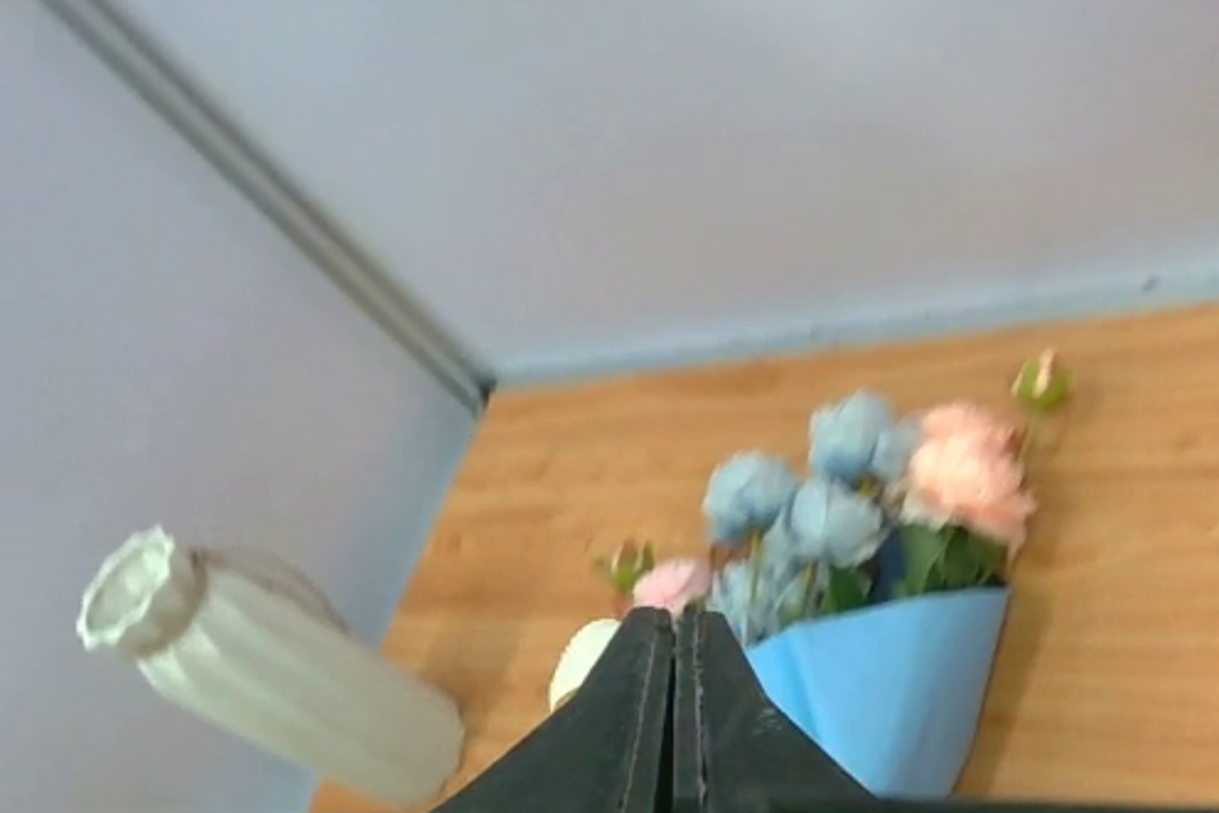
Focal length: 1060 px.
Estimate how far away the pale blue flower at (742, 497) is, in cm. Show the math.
Real span ≈ 4.9 cm
Edges: (711, 529), (777, 463)
Span in the image = √((777 − 711)² + (529 − 463)²) = 93 px
Distance from the camera = focal length × real span / span in the image = 1060 × 4.9 / 93 = 55.8 cm
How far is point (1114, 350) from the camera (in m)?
0.611
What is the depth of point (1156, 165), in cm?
55.7
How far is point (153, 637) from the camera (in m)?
0.544
